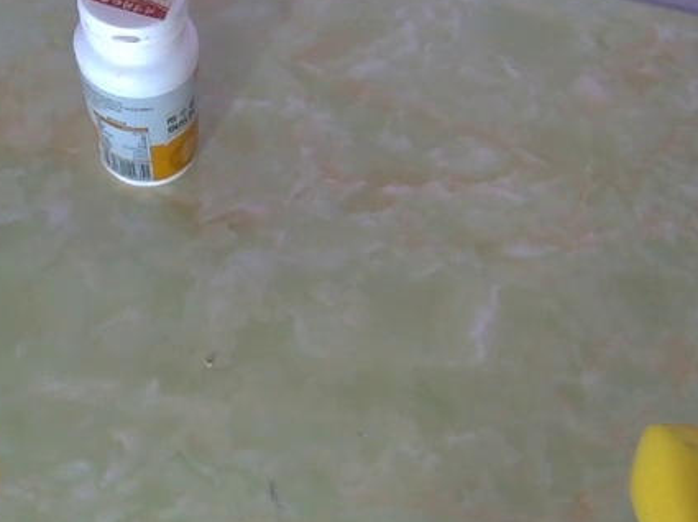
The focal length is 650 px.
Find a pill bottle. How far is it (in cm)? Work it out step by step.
Position in the image: (137, 73)
Edges: (79, 70), (196, 70)
Apparent size = 196 − 79 = 117 px
Real size ≈ 4.6 cm
Distance from the camera = focal length × real size ÷ apparent size = 650 × 4.6 ÷ 117 = 25.6 cm
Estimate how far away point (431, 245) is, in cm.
32.8
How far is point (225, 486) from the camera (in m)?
0.264
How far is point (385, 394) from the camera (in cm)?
29.0
